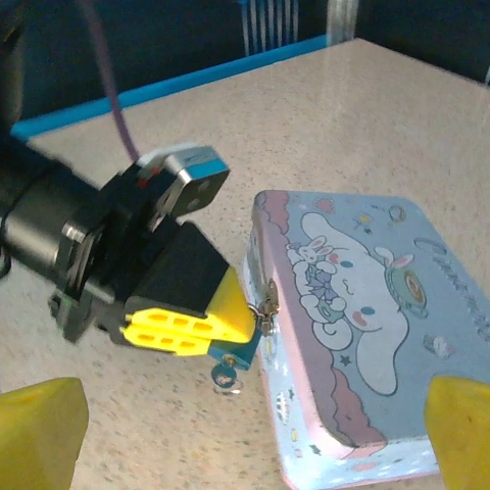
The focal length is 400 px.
1. How far in the gripper's pointing direction does the small blue padlock seen at (246, 350) lie beyond the fingertips (metres)?
0.104
2. Can you tell me the distance from the gripper's fingers to the pale lilac cartoon tin seen at (381, 327) (metres)?
0.146
3. My fingers vs the small blue padlock seen at (246, 350): how far apart, left to right (metres)? Use signs: + is left.
+0.003
